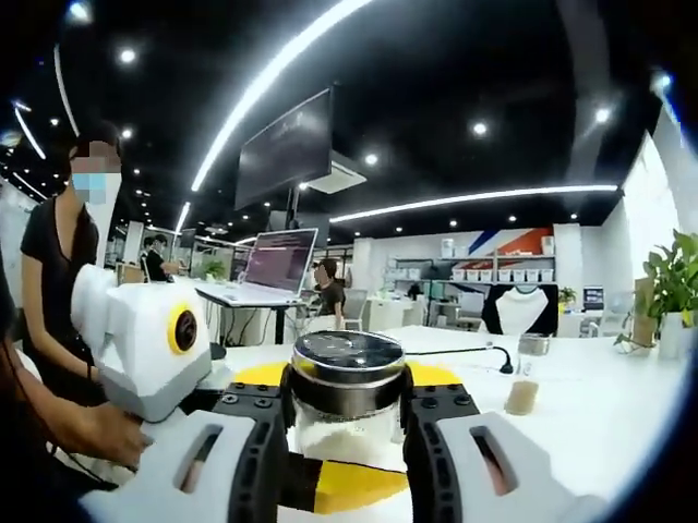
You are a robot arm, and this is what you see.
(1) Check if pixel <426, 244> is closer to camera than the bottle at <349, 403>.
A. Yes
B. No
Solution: B
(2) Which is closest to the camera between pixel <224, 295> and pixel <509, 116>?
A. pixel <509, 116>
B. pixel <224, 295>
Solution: B
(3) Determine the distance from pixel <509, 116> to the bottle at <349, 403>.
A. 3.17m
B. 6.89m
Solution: A
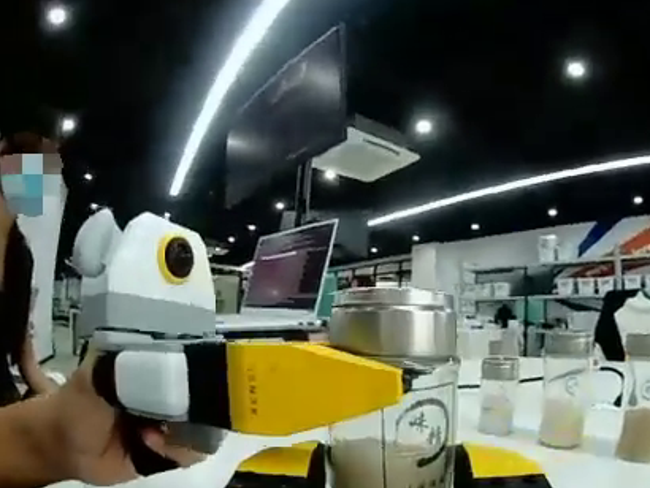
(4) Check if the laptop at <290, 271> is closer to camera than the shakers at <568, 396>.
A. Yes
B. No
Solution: B
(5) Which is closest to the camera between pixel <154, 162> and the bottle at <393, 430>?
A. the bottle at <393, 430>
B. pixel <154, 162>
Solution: A
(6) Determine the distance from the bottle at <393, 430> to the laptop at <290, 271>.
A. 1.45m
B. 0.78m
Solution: B
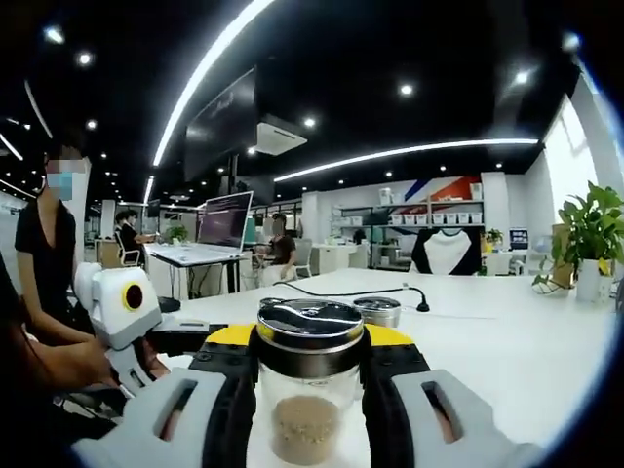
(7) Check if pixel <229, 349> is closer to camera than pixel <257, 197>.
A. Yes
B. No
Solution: A
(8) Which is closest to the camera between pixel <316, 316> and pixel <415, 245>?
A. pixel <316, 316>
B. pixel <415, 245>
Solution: A
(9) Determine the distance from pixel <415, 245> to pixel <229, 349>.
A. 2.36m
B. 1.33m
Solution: B
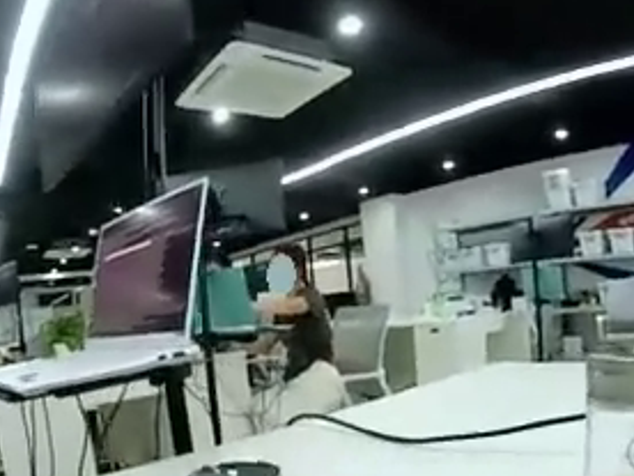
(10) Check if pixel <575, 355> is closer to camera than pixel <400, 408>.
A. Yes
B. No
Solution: B
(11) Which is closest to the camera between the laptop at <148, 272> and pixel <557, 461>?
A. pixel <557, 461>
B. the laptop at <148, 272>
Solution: A
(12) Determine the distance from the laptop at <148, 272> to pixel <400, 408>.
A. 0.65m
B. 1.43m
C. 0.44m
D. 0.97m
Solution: C
